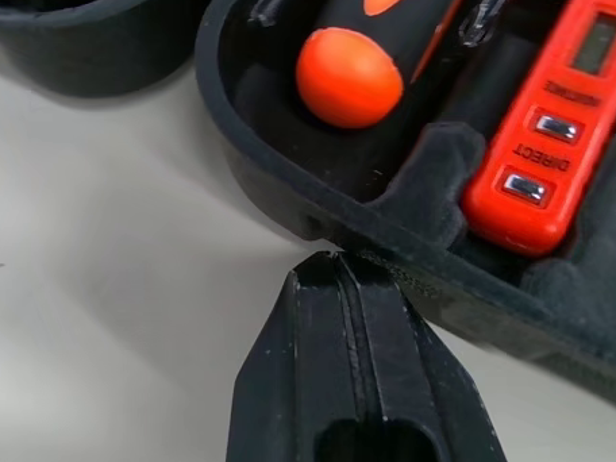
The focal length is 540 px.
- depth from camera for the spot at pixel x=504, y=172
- About 3.9 in
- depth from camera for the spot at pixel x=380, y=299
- About 3.0 in
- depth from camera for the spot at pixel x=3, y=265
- About 4.2 in
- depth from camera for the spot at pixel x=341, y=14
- About 4.2 in
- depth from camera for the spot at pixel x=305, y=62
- About 4.2 in
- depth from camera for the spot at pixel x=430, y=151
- About 4.0 in
